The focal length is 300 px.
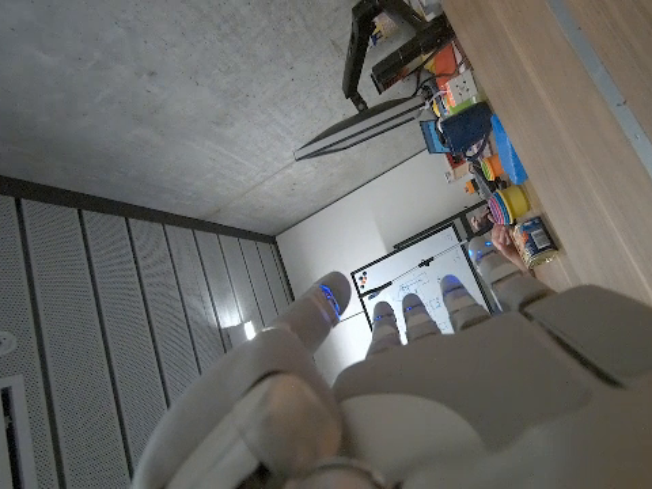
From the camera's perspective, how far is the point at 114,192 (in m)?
1.586

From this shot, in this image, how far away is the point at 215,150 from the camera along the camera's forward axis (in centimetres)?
155.8

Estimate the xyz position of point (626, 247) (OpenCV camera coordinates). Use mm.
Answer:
(297, 3, 263)

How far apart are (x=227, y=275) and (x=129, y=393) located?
869 mm

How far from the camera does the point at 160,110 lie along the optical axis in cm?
127.2

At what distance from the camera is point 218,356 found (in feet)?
5.820

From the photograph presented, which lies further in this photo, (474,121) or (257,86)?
(257,86)

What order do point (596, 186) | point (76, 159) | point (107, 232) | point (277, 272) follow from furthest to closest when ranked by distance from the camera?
point (277, 272)
point (107, 232)
point (76, 159)
point (596, 186)

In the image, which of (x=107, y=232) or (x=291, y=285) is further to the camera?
(x=291, y=285)

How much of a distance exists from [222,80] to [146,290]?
0.980m

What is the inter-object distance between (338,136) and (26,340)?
1.244 metres

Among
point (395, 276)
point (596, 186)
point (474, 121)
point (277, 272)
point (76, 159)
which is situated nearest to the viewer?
point (596, 186)

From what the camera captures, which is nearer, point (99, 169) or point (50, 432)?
point (50, 432)

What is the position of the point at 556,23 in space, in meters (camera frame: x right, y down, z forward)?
(0.199, -0.175, 0.246)

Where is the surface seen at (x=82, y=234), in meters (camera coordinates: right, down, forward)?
(-1.049, -0.035, 1.457)

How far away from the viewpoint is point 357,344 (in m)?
2.311

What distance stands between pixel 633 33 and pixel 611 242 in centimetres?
19.8

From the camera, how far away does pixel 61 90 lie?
3.581 feet

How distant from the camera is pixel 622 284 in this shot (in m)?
0.294

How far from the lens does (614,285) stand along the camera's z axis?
0.314 metres

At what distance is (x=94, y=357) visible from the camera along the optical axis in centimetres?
128.4

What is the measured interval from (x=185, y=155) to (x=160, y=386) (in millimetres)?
982

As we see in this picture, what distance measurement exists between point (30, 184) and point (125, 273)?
17.90 inches
